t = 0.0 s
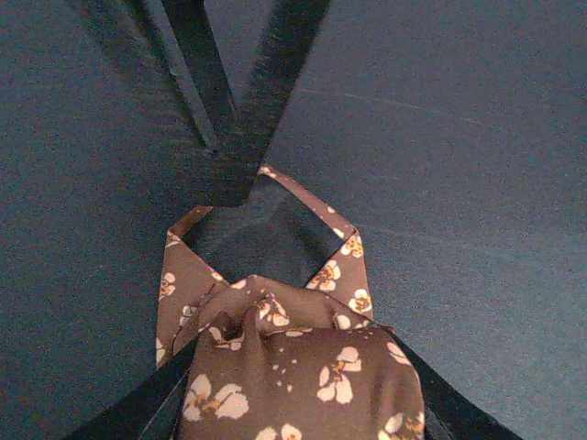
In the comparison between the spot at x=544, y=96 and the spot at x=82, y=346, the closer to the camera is the spot at x=82, y=346.
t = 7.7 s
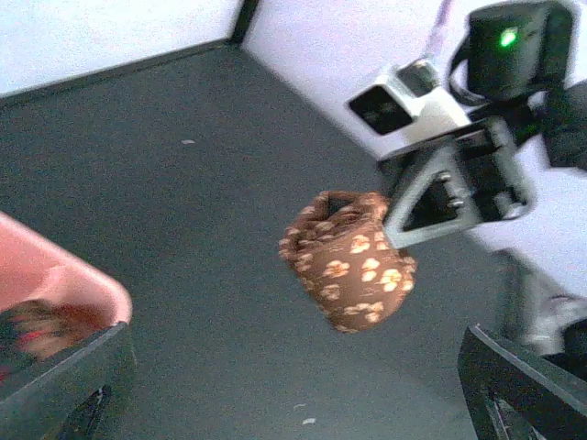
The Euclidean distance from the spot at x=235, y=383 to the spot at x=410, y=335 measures 10 in.
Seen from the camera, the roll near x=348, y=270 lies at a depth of 8 in.
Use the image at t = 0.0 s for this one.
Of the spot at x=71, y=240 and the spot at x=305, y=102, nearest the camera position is the spot at x=71, y=240.
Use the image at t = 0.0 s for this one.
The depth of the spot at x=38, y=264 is 5 in.
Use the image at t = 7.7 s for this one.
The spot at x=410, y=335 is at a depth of 19 in.
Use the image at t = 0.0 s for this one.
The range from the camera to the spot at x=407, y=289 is 5 in.
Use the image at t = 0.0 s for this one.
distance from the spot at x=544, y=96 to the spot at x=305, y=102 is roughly 4 in
